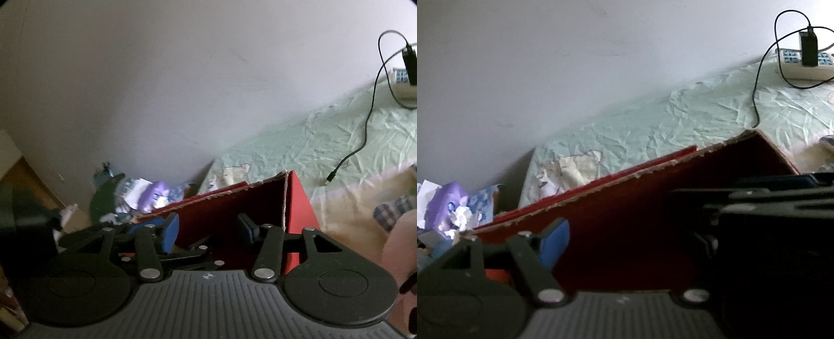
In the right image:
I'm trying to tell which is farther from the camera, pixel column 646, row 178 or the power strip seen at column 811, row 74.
the power strip seen at column 811, row 74

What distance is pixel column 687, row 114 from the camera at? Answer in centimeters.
44.4 cm

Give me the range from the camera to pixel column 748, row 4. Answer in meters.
0.409 m

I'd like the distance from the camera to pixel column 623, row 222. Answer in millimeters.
209 mm

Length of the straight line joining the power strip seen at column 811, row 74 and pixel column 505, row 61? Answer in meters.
0.623 m

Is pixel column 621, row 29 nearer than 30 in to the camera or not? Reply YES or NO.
YES

